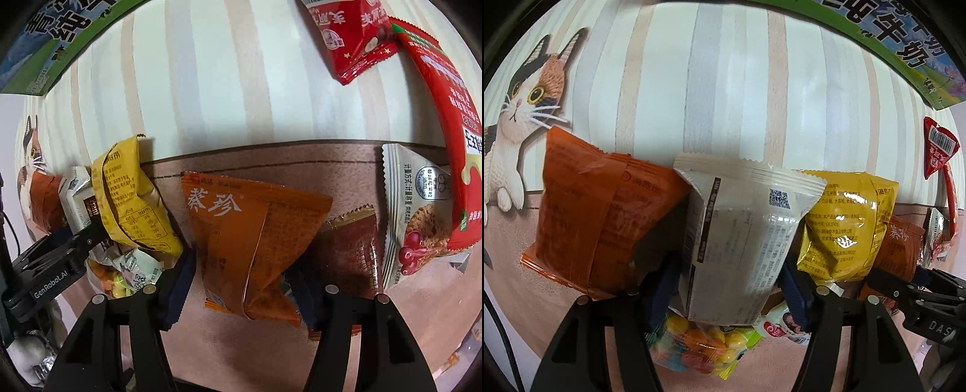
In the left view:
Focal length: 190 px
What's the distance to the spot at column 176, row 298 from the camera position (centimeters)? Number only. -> 7.2
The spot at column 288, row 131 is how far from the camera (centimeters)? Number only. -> 8.8
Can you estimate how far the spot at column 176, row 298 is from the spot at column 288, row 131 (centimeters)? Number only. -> 9.6
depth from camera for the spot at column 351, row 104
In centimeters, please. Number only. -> 7.2
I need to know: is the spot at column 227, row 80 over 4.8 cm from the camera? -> yes
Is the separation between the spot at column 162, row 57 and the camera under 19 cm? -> yes
